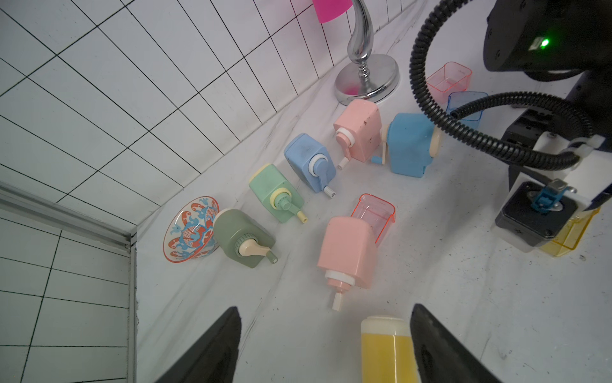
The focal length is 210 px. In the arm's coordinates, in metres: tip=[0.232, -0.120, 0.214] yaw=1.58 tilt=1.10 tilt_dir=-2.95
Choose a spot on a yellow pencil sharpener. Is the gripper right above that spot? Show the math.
Yellow pencil sharpener: at (388, 352)
Spot straight below the gripper: (362, 332)
Offset right in the image ≈ 0.020 m
Offset up in the image ≈ -0.013 m
Image right, in the arm's axes = (cos(yaw), sin(yaw)) = (cos(1.58), sin(1.58)) = (-0.009, 1.000)
Image up, in the arm's axes = (-sin(yaw), cos(yaw)) = (-1.000, -0.009)
Move = offset right × image right + offset up × image up = 0.020 × (-0.009, 1.000) + (-0.013) × (-1.000, -0.009) = (0.013, 0.020) m
Goal = tip + move = (0.232, -0.120) + (0.013, 0.020) = (0.245, -0.100) m
Length of the move = √(0.013² + 0.020²) = 0.024 m
Lined up (within 0.02 m)? 0.024 ≥ 0.02, so no
